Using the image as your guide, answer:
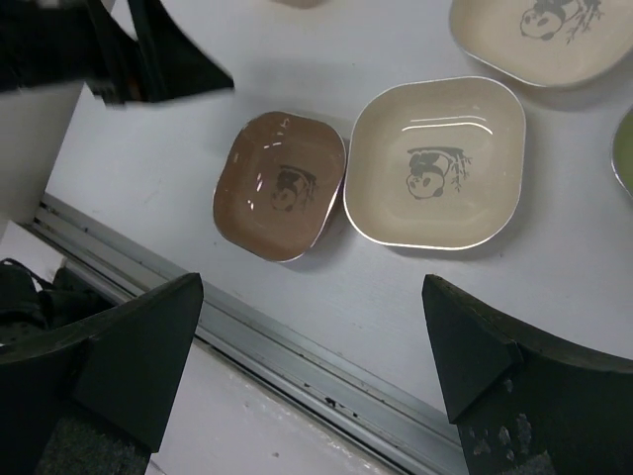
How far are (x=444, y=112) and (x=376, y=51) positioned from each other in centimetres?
10.5

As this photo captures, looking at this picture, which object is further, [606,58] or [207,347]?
[207,347]

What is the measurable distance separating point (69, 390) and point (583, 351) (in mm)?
102

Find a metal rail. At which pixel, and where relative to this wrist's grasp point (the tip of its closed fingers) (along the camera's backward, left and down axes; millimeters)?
[297,366], offset (-234, 22, 111)

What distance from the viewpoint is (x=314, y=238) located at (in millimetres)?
381

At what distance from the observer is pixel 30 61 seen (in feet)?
0.878

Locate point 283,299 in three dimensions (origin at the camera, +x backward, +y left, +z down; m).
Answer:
(-0.398, 0.043, 0.066)

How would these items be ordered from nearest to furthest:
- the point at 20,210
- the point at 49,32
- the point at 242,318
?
the point at 49,32
the point at 242,318
the point at 20,210

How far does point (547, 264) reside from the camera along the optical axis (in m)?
0.294

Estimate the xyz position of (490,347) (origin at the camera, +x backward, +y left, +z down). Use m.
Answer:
(-0.088, -0.038, 0.026)

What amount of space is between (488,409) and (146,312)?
9.0cm

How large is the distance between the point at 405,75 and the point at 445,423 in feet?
1.033

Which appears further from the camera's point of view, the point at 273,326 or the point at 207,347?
the point at 207,347

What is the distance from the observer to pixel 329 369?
14.47 inches

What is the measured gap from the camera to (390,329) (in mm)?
343

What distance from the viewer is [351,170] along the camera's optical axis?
35.4 centimetres

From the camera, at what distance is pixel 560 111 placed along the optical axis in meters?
0.308

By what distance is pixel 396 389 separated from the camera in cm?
33.4
